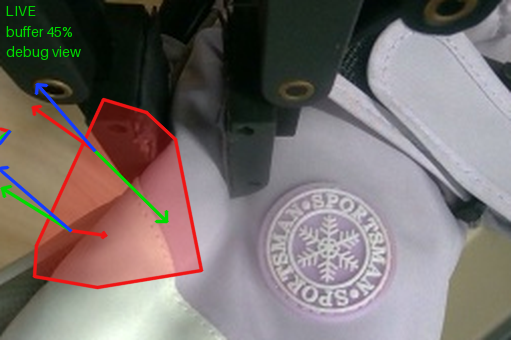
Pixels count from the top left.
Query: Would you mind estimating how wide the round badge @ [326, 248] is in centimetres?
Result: 2.7 cm
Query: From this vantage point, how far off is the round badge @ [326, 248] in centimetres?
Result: 9.2 cm
